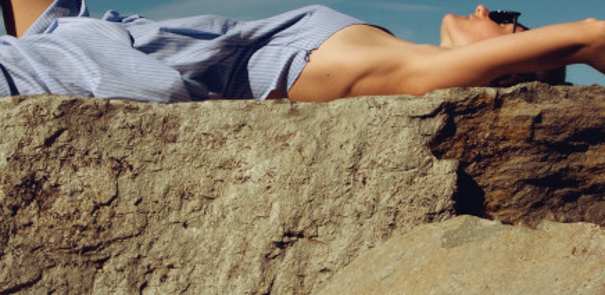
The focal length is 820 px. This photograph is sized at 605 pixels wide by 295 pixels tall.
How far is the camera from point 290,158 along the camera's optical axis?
2604 mm

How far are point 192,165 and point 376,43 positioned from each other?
3.19 ft

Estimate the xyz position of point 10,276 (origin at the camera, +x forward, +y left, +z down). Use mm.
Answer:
(2395, 871, 385)

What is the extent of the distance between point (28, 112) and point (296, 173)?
2.79 ft

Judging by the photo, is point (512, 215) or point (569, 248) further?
point (512, 215)

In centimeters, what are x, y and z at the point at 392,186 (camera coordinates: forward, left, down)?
(261, -28, 12)

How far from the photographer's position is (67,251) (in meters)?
2.47

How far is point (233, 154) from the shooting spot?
2.60 meters

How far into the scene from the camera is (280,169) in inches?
102

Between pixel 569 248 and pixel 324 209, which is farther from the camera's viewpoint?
pixel 324 209

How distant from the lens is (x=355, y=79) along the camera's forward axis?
3091mm

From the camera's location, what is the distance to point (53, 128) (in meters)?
2.47

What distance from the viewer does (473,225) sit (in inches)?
96.9

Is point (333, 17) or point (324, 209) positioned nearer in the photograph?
point (324, 209)

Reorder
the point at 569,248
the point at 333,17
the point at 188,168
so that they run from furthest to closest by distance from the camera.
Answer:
1. the point at 333,17
2. the point at 188,168
3. the point at 569,248

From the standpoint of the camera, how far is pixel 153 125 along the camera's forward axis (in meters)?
2.57

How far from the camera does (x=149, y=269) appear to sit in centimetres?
254

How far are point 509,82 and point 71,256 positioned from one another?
1698 millimetres

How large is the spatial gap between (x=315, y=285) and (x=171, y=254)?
47 centimetres

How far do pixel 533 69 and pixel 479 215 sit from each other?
0.60 m

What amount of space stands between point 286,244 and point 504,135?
2.74 feet

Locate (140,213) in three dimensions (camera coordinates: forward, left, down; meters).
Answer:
(2.53, 0.50, 0.21)

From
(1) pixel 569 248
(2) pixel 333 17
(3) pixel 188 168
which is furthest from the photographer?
(2) pixel 333 17
